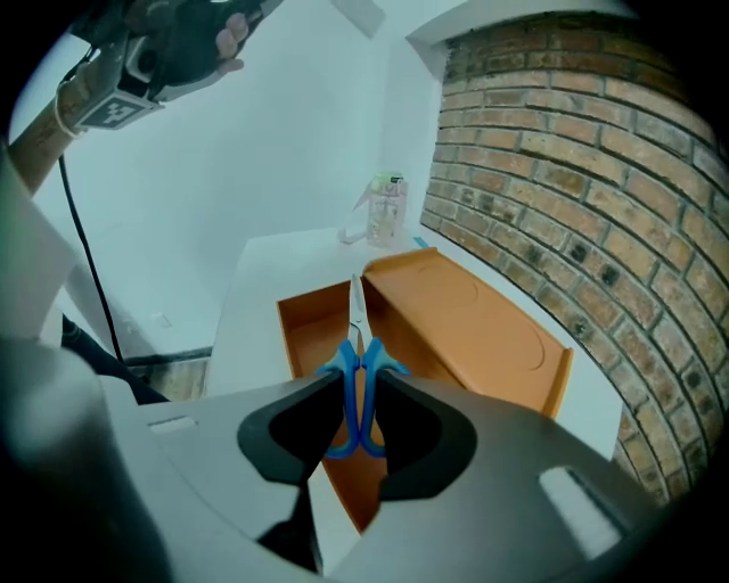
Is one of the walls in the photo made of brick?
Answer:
Yes, it is.
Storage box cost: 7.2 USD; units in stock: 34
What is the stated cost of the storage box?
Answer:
7.2 USD
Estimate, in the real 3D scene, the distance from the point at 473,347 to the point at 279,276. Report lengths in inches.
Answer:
I get 13.1 inches.
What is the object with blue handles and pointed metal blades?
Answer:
It is a pair of scissors.
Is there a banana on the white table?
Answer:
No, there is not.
